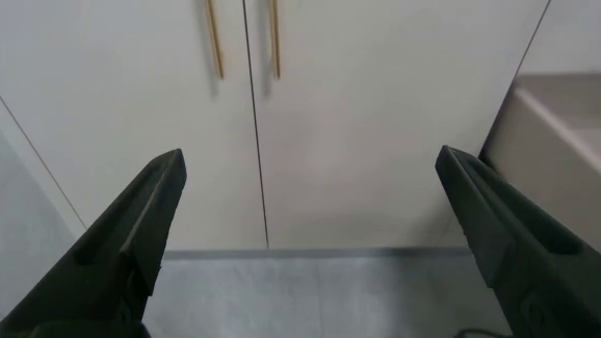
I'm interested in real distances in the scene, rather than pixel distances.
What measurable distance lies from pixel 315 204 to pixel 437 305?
0.38m

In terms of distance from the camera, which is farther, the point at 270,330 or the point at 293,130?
the point at 270,330

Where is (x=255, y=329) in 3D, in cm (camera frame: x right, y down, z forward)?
(-9.4, 33.1, 68.9)

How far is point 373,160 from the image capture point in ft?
1.69

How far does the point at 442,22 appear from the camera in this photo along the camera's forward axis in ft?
1.28

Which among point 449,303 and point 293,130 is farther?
point 449,303

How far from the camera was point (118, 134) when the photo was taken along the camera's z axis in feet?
1.55

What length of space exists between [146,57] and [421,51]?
13.06 inches

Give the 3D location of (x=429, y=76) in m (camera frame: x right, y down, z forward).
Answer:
(0.162, -0.116, 0.431)

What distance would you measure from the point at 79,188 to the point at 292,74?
0.41 metres

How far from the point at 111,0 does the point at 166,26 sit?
2.42 inches

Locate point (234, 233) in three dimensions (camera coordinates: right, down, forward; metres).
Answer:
(-0.131, 0.127, 0.662)

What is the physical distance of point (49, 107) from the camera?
44.6cm

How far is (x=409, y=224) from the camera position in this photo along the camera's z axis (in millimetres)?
644

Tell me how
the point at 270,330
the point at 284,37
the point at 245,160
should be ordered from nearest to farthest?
the point at 284,37
the point at 245,160
the point at 270,330

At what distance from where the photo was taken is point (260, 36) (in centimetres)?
39.1

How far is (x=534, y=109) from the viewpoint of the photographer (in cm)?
46.8

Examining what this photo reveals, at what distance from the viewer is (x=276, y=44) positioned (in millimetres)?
391

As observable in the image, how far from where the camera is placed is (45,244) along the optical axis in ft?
1.89

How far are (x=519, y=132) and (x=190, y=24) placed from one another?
1.562 feet

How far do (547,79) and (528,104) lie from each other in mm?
37

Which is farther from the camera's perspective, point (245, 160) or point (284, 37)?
point (245, 160)

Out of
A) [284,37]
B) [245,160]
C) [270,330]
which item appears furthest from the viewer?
[270,330]
